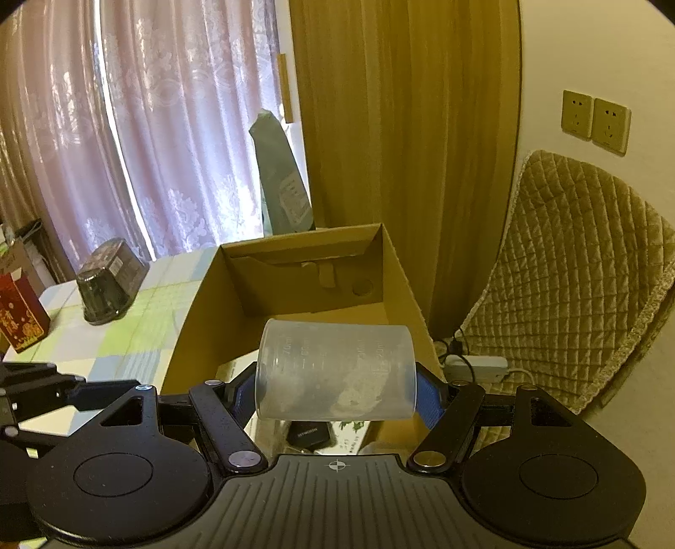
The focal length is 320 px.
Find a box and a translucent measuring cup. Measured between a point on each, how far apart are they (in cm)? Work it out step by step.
Box: at (399, 274), depth: about 31.1 cm
Translucent measuring cup: at (336, 371), depth: about 12.0 cm
Offset in the image plane: about 7.9 cm
Depth offset = 31.1 - 12.0 = 19.1 cm
Straight-line distance = sqrt(offset in the image plane^2 + depth offset^2) = sqrt(7.9^2 + 19.1^2) = 20.7 cm
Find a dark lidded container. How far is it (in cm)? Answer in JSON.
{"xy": [110, 281], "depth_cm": 47.0}
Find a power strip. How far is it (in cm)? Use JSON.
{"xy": [477, 365], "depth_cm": 64.9}
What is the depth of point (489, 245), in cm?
78.4
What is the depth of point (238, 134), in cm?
120.7
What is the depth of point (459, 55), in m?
0.47
